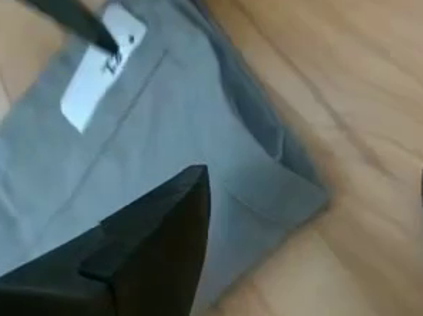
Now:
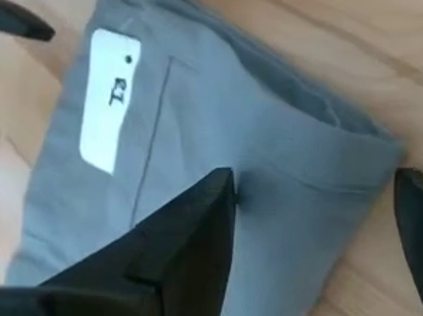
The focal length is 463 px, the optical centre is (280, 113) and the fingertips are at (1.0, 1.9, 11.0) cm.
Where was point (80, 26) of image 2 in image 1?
out of view
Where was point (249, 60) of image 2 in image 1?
[229, 77]
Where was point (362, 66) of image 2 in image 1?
[311, 111]
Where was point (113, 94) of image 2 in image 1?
[107, 64]
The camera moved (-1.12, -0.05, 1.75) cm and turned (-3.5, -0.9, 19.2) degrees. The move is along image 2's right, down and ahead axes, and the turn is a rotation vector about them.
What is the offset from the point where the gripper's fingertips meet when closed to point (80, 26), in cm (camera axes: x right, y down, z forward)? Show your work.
Same point in image 1: out of view, so can't triangulate
Depth ≈ 18.6 cm
Right of the camera = (x - centre x) * depth / focal length = (80 - 280) * 18.6 / 463 = -8.0 cm
Down from the camera = (y - centre y) * depth / focal length = (26 - 113) * 18.6 / 463 = -3.5 cm
From the fingertips = (right, down, depth) - fingertips = (-8.0, -3.5, 18.6) - (1.0, 1.9, 11.0) = (-9.0, -5.4, 7.6) cm
Would the fingertips close on that exact spot? no
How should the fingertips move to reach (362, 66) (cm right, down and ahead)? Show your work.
Same point in image 1: (311, 111)
Lens distortion: small
Corrected for the turn = (311, 111) rotated by (3.5, 0.9, -19.2) degrees = (311, 72)
Shift in x = 311 - 362 = -51 px
Pixels from centre = 311 - 280 = 31 px
Depth = (focal length * move right - pixels from centre * move ahead) / shift = (463 * (-1.12) - 31 * 1.75) / (-51) = (-518.56 - 54.25) / (-51) = -572.81 / (-51) = 11.2 cm
Right of the camera = (x - centre x) * depth / focal length = (362 - 280) * 11.2 / 463 = 2.0 cm
Down from the camera = (y - centre y) * depth / focal length = (66 - 113) * 11.2 / 463 = -1.1 cm
From the fingertips = (right, down, depth) - fingertips = (2.0, -1.1, 11.2) - (1.0, 1.9, 11.0) = (1.0, -3.0, 0.2) cm
Would the fingertips close on that exact spot? no
